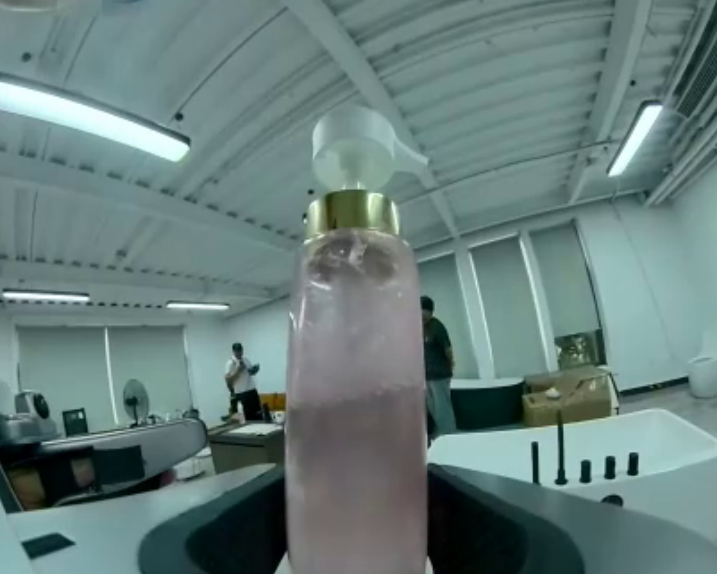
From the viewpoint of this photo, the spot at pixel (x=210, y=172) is 80.1 in away.
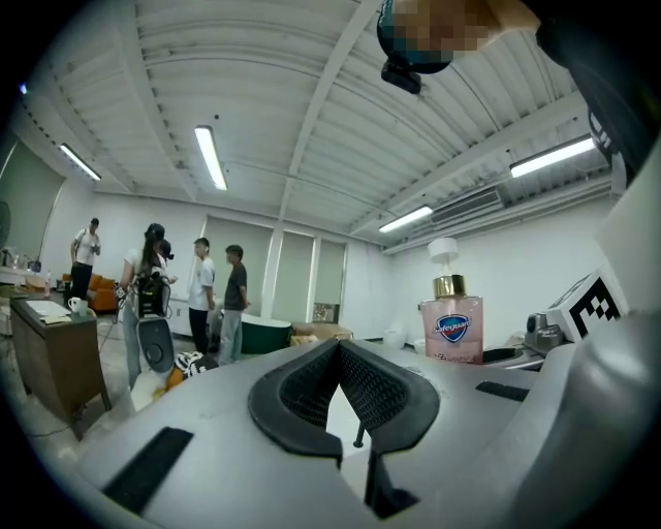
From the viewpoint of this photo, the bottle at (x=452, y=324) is 4.8 in away.
